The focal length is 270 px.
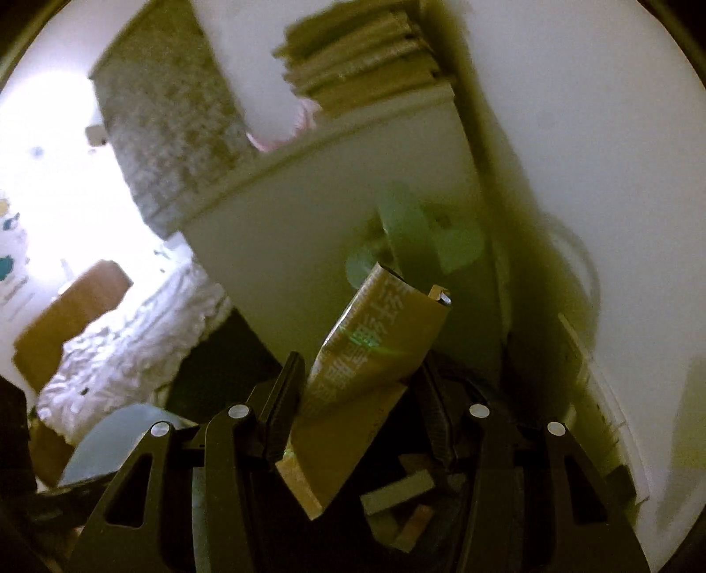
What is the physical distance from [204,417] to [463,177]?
2.652ft

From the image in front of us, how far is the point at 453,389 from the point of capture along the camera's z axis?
0.087m

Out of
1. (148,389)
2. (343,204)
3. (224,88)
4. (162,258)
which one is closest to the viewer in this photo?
(343,204)

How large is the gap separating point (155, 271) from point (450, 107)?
104.42 inches

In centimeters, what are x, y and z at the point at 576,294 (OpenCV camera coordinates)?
(22.9, 0.0, 21.5)

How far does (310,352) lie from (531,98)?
60.6 cm

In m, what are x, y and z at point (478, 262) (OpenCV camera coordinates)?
(0.112, -0.029, 0.229)

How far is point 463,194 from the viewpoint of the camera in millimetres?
382

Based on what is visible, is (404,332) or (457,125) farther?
(457,125)

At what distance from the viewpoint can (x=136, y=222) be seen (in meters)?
1.780

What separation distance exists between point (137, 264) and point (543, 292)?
2962mm

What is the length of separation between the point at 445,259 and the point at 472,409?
17.4 centimetres

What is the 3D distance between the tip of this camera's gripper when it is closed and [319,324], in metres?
0.433

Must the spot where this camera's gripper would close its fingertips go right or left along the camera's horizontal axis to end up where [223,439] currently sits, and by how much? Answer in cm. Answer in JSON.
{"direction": "left", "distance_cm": 3.7}

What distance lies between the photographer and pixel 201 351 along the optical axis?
74.3cm

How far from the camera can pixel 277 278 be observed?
1.643 ft

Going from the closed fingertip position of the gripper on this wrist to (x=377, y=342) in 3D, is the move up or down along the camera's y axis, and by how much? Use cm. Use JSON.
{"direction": "up", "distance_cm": 2.0}

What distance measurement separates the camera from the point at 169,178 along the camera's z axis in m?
1.526

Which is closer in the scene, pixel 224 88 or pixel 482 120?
pixel 482 120

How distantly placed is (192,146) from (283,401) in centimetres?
198.7

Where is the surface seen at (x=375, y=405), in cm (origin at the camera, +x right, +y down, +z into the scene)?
(0.8, 4.3, 10.0)

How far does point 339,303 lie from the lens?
0.515 meters

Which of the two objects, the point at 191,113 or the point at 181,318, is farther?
the point at 191,113

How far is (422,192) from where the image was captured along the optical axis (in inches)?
15.22

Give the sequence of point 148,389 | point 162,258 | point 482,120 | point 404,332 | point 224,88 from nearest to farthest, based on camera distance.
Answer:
point 404,332 → point 482,120 → point 148,389 → point 224,88 → point 162,258

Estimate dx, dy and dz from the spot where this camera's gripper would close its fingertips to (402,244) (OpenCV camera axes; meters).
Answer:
(0.037, -0.077, 0.088)

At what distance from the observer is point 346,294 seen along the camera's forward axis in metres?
0.500
